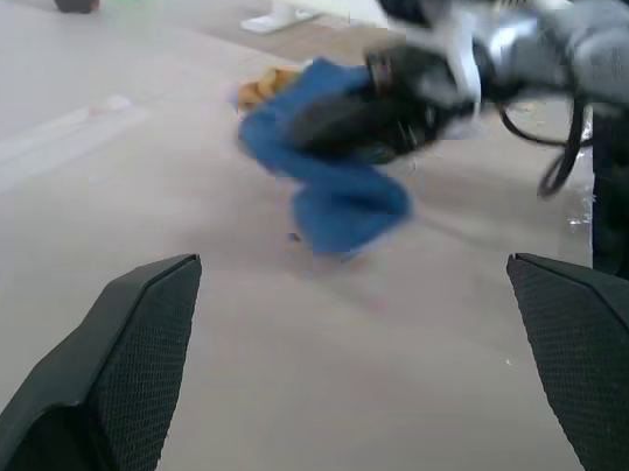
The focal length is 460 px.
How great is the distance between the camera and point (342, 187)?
0.893 ft

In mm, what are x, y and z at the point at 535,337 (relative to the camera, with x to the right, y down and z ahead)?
(45, 21, 93)

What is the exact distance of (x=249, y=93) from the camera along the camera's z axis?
430mm

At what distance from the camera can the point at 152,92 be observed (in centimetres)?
43.2

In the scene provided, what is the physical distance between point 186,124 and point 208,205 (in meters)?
0.125

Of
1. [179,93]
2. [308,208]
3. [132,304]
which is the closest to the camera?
[132,304]

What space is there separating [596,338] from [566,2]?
293 mm

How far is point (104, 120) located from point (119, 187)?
10.7 cm

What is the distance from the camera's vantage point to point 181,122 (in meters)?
0.388

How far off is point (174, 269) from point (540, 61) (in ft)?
0.905

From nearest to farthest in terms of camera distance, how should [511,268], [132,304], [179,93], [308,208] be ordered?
[132,304] < [511,268] < [308,208] < [179,93]

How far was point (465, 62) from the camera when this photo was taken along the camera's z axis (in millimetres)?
256

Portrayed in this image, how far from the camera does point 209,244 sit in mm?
267

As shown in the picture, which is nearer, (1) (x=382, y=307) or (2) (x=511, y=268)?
(2) (x=511, y=268)

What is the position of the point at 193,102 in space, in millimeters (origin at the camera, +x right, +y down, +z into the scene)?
(-113, -126, 424)

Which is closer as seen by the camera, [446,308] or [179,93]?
[446,308]

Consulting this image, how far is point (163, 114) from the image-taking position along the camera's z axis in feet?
1.303

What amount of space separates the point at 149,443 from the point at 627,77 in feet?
1.085

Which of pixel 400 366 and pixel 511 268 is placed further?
pixel 400 366

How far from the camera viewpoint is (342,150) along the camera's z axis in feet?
0.939

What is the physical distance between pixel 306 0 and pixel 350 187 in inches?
15.14

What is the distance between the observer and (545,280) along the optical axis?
0.088 metres

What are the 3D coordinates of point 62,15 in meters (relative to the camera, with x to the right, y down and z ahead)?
(-0.335, -0.293, 0.594)
